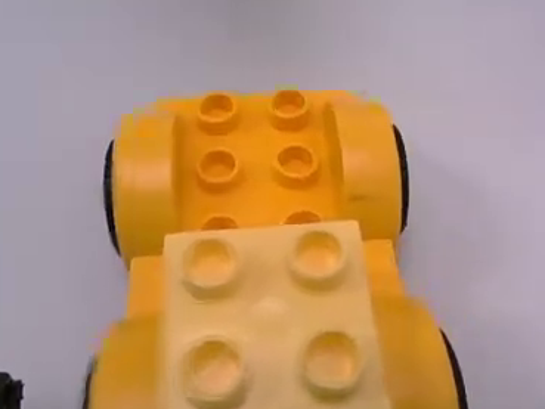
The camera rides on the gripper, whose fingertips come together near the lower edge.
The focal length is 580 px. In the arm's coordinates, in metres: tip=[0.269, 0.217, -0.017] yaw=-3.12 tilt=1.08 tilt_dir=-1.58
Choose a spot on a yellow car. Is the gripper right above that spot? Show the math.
Yellow car: at (253, 176)
Where the gripper would land: (304, 403)
Gap right in the image ~ -0.011 m
Gap up in the image ~ 0.047 m
Image right, in the arm's axes = (cos(yaw), sin(yaw)) = (cos(-3.12), sin(-3.12)) = (-1.000, -0.022)
Image up, in the arm's axes = (-sin(yaw), cos(yaw)) = (0.022, -1.000)
Move = gap right * image right + gap up * image up = -0.011 * (-1.000, -0.022) + 0.047 * (0.022, -1.000) = (0.012, -0.047) m
Target = tip + move = (0.269, 0.217) + (0.012, -0.047) = (0.281, 0.170) m
Distance to move = sqrt(0.012**2 + (-0.047)**2) = 0.049 m
Lined up (within 0.02 m)? 0.049 >= 0.02, so no
